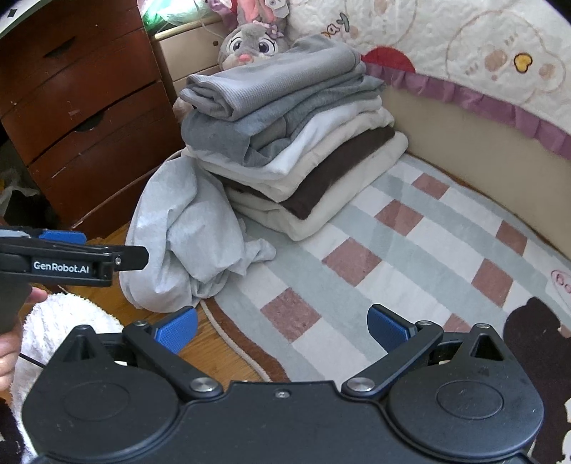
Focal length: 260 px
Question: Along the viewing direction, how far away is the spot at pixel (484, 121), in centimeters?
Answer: About 33.9 centimeters.

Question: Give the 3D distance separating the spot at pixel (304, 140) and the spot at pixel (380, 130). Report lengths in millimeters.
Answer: roughly 242 millimeters

